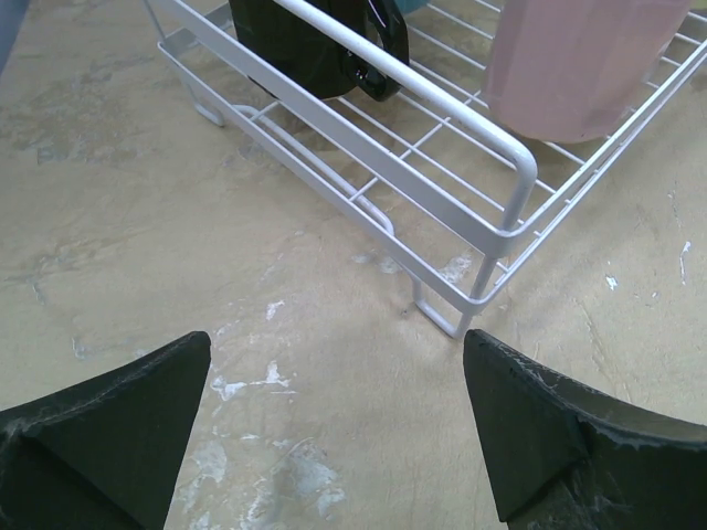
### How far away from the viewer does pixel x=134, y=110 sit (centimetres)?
32.4 cm

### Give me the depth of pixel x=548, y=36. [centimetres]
19.0 cm

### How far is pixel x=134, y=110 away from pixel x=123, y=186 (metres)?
0.073 m

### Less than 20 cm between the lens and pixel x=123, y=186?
No

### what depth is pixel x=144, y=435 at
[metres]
0.102 m

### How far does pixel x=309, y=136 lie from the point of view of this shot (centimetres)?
30.4 cm

